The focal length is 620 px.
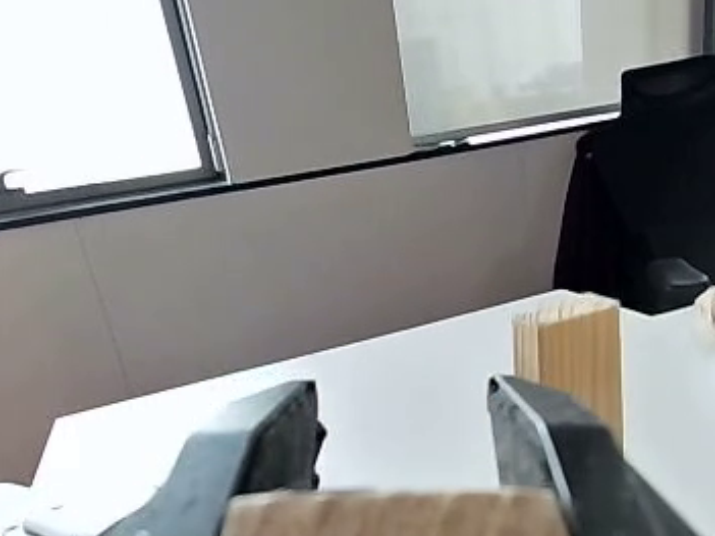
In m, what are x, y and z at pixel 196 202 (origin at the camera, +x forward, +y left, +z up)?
(1.390, 0.335, 0.131)

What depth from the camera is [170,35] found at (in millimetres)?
1443

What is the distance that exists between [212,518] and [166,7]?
1.513 metres

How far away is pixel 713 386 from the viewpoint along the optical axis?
57.5cm

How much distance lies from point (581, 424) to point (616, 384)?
0.517 feet

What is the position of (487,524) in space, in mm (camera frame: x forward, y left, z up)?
(61, -14, -27)

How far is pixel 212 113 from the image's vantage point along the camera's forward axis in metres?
1.382

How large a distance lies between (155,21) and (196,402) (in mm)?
980

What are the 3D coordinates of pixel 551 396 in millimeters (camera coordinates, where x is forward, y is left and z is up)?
(89, -29, -19)

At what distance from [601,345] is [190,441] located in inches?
6.92

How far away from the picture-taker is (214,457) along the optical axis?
0.247 feet

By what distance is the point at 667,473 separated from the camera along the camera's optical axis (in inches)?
17.84

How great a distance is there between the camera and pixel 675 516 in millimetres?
61

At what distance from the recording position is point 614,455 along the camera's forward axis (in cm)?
7.0

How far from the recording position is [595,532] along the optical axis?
60 millimetres

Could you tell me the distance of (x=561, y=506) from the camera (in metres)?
0.064
